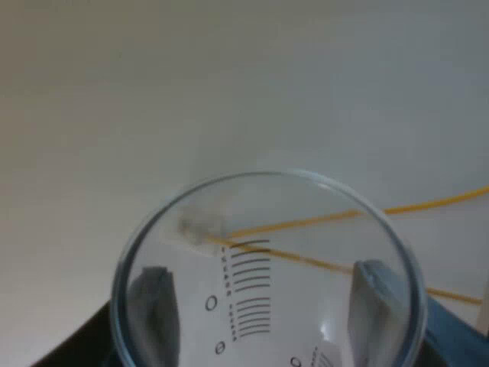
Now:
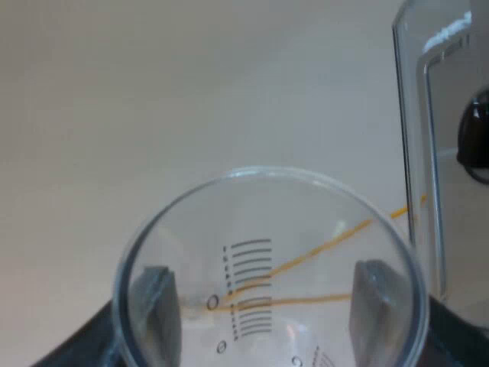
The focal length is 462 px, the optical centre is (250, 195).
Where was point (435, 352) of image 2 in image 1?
on the gripper
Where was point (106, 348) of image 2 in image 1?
on the gripper
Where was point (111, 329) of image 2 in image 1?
on the gripper
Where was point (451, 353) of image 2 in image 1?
on the gripper
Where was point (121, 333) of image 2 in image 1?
on the gripper
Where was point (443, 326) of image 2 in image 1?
on the gripper
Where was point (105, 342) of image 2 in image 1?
on the gripper
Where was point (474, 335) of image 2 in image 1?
on the gripper
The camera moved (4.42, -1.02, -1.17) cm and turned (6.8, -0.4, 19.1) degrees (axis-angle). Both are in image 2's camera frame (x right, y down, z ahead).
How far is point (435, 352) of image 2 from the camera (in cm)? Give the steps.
Same point in image 1: it moves with the camera, so can't triangulate
Depth by eye ≈ 7.4 cm
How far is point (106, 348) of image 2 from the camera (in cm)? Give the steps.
Same point in image 1: it moves with the camera, so can't triangulate
Depth by eye ≈ 7.8 cm
